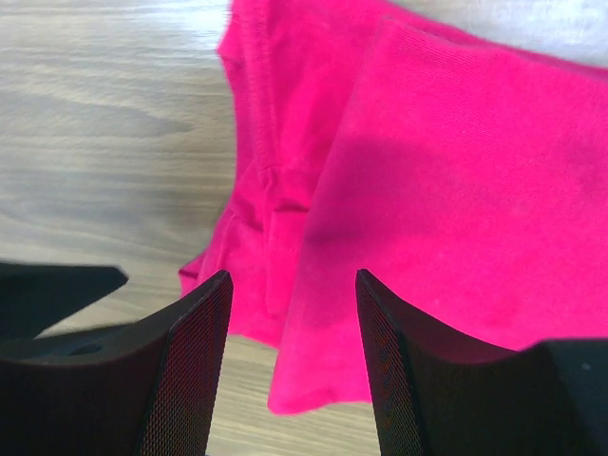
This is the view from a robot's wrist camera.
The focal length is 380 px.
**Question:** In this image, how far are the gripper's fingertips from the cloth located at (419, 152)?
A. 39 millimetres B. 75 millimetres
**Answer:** B

